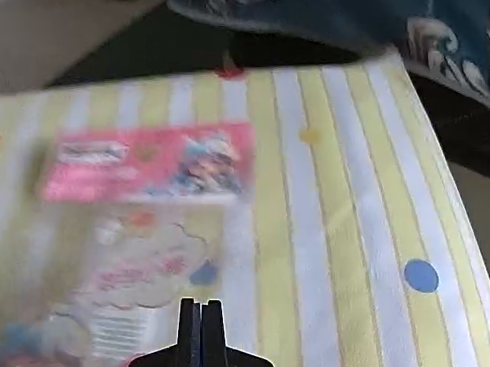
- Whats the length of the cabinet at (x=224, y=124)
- I don't see a cabinet.
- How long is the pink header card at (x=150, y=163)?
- 94mm
